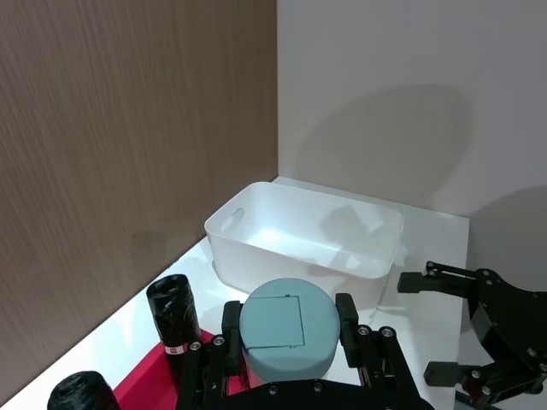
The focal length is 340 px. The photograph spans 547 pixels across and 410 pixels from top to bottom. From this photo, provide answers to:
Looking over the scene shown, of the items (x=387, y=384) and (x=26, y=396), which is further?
(x=26, y=396)

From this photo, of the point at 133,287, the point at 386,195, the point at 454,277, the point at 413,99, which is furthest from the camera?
the point at 386,195

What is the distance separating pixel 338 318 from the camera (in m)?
0.17

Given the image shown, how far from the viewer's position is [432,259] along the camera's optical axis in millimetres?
650

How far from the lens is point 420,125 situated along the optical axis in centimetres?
71.7

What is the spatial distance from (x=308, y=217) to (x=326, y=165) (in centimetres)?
25.1

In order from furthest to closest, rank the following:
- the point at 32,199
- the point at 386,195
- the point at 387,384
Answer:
the point at 386,195, the point at 32,199, the point at 387,384

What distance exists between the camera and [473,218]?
75.0cm

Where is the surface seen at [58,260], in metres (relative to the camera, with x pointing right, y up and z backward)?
(-0.287, -0.081, -0.443)

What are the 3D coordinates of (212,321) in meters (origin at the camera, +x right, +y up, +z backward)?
(-0.099, -0.192, -0.532)

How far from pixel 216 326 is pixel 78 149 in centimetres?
32.1

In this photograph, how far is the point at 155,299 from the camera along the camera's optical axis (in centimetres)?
35.2

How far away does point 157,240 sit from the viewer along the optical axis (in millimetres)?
599

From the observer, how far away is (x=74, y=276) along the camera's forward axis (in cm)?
47.0

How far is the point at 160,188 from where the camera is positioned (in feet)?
1.89

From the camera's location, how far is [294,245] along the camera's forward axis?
689mm

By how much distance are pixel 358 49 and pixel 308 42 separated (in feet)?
0.38

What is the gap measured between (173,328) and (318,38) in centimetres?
65.7

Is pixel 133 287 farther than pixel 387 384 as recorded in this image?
Yes

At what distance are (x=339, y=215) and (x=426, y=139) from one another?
27.5 centimetres

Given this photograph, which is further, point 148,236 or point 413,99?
point 413,99

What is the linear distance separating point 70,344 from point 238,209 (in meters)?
0.34

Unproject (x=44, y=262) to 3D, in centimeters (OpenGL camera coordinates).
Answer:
(-29.5, -8.0, -42.7)
